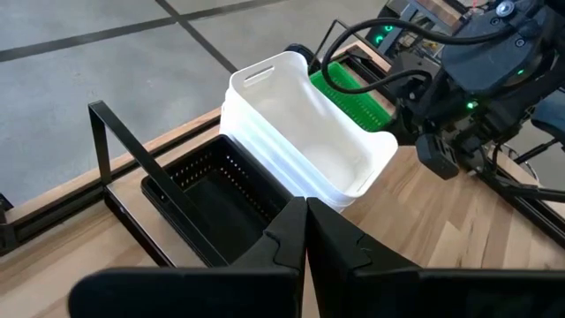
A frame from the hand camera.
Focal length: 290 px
Am I right that the surface at (440, 267) is closer to the camera than the surface at (312, 184), or not?
Answer:
No.
Compute the depth difference, the surface at (43, 102) minus the surface at (526, 177). Say it as you would aloud.
Answer:
Five hundred twenty-one millimetres.
Depth of the surface at (290, 73) from the viewer? Say it as you would aloud.
Answer:
Four hundred ten millimetres.
Which is nearer to us in this shot, the surface at (33, 154) or the surface at (364, 132)?
Answer:
The surface at (364, 132).
